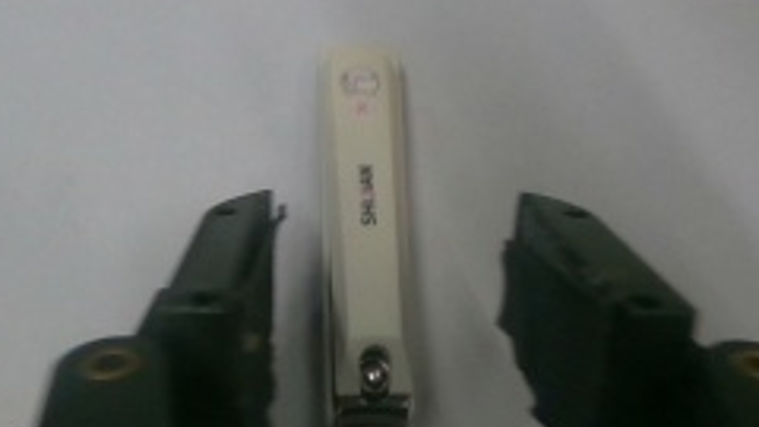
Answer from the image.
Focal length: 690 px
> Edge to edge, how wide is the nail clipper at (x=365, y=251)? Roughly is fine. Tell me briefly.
roughly 13 mm
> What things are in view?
Nail clipper, gripper fingers, pale surface
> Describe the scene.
A cream-coloured nail clipper lies on a plain, pale surface, with dark lettering along its body. Two dark gripper fingers are open on either side of it. The image is slightly blurry.
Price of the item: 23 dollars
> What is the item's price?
The item's price is 23 dollars.
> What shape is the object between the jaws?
Long, narrow and roughly rectangular
